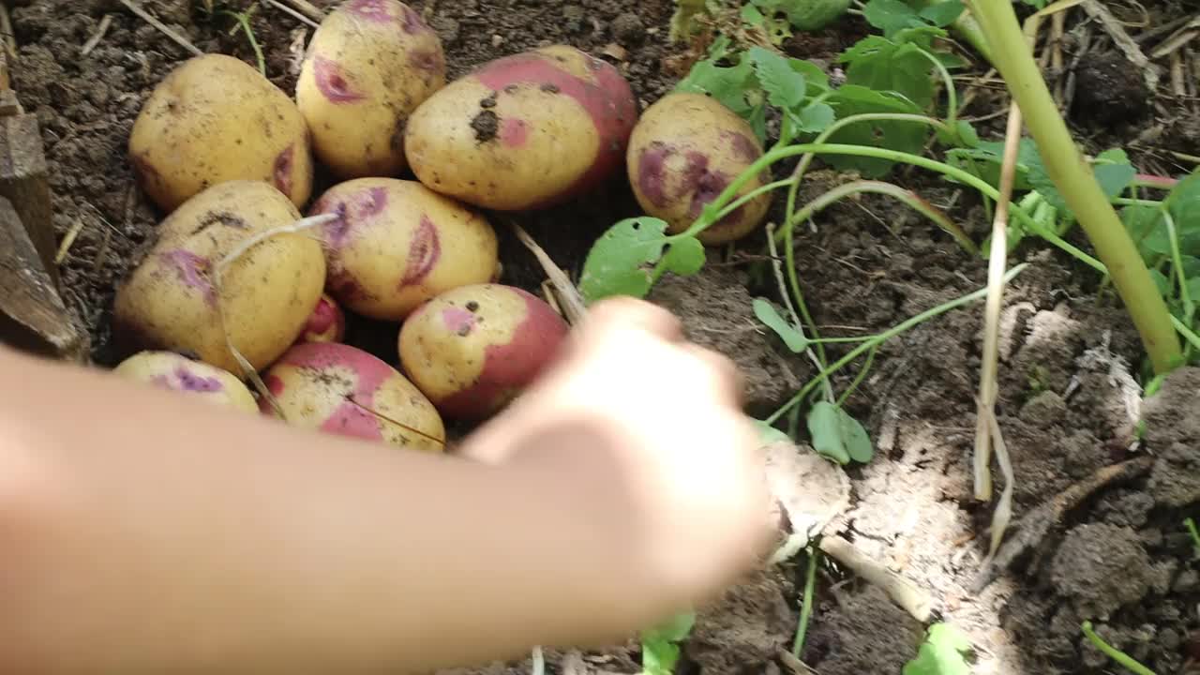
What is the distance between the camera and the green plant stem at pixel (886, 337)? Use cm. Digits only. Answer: 67.9
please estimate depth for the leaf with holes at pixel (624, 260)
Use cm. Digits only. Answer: 68.6
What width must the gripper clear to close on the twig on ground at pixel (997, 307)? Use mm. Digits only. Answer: 5
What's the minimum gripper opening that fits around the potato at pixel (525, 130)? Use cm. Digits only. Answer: 6.1
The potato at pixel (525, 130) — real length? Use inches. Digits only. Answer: 3.6
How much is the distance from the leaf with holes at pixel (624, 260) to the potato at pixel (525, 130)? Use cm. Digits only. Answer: 7.3
